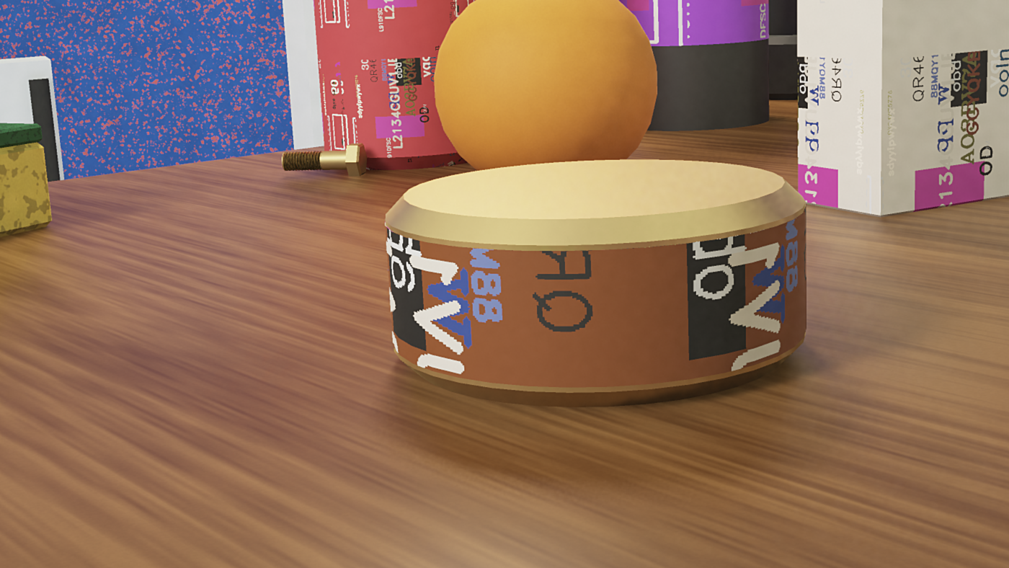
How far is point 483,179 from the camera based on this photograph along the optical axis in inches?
12.10

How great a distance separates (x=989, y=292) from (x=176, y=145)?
295.9 cm

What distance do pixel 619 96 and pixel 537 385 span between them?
246mm

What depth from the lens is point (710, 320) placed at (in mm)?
259

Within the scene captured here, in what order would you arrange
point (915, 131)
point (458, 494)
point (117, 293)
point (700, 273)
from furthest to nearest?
point (915, 131) > point (117, 293) > point (700, 273) > point (458, 494)

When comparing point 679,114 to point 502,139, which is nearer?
point 502,139

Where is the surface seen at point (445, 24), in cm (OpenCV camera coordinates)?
(-2.4, -10.5, 57.9)

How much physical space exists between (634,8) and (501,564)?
51.7 centimetres

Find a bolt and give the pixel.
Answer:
(329, 160)

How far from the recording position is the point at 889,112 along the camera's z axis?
16.86 inches

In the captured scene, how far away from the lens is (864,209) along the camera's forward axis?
43.9 cm

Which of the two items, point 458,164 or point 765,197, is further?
point 458,164

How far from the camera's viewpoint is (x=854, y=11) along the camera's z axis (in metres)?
0.43

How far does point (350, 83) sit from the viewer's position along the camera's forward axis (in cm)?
58.5

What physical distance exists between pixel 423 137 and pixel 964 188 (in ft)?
0.74

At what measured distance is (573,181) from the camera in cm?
29.9

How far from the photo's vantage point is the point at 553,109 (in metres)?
0.48

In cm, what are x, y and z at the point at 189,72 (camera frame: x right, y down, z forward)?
(-68.5, -46.0, 311.5)
